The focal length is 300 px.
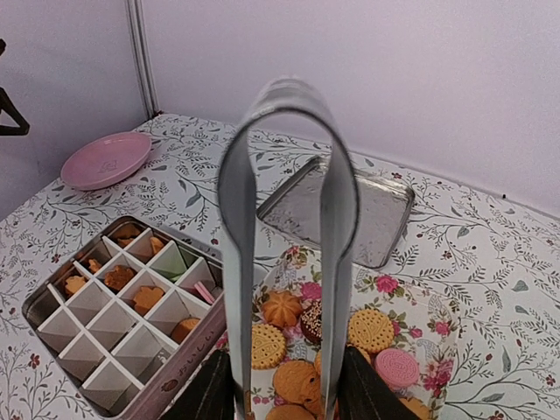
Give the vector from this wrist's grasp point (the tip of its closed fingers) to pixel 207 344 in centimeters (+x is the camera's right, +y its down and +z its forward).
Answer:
(-6.7, 7.1, 15.2)

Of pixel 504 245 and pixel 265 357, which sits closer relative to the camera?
pixel 265 357

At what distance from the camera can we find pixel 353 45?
1.480ft

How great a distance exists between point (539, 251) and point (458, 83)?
29.9 cm

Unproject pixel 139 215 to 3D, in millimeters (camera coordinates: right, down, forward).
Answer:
(-213, 12, 416)

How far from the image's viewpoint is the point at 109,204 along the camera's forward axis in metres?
0.44

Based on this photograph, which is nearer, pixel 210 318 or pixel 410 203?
pixel 210 318

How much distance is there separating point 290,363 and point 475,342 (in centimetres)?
20.0

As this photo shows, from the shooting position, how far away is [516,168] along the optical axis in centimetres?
42.0

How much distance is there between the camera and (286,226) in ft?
1.29

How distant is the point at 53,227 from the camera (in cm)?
39.6

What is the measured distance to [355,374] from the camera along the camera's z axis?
0.07 meters

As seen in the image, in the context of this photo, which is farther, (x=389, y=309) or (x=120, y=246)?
(x=120, y=246)

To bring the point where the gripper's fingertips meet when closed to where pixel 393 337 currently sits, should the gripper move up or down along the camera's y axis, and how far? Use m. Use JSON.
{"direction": "down", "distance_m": 0.072}

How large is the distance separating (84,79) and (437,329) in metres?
0.81

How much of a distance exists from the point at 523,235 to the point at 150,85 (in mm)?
906

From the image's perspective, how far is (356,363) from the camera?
0.08 meters

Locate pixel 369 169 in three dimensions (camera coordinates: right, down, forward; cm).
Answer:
(15.4, -6.7, 50.1)

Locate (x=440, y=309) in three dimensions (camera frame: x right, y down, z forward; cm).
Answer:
(17.5, 11.1, 28.2)

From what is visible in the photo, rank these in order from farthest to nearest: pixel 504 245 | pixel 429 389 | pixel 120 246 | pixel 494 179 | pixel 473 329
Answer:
pixel 494 179 → pixel 504 245 → pixel 120 246 → pixel 473 329 → pixel 429 389

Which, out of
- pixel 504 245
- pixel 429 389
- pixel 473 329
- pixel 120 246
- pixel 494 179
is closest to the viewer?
pixel 429 389

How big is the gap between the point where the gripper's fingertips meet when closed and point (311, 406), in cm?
16.2

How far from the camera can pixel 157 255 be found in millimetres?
292

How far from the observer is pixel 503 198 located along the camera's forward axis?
0.46 m

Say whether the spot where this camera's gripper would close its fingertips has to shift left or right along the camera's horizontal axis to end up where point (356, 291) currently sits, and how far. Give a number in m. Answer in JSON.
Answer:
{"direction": "right", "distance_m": 0.081}

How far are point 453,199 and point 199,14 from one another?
62.0 cm

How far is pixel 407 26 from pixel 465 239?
0.34 meters
